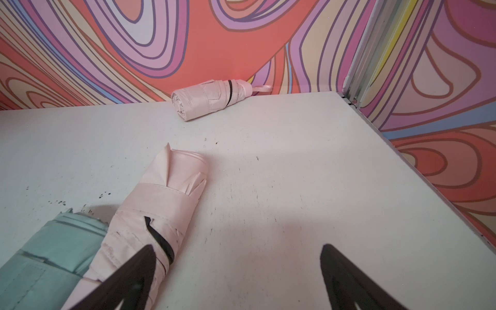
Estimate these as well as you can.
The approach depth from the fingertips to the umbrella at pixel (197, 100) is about 24.9 centimeters.
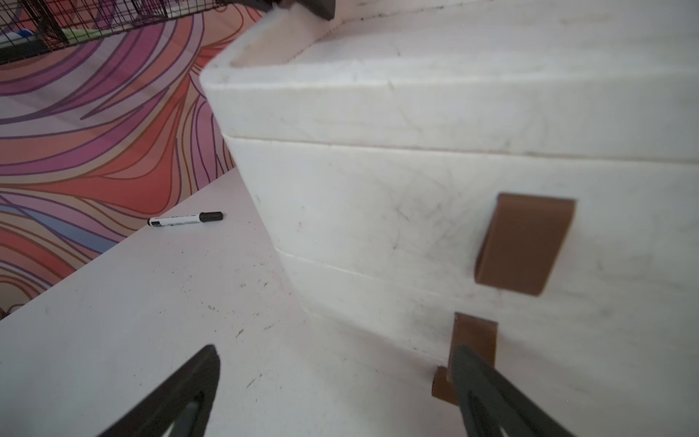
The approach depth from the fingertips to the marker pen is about 33.3 centimeters.
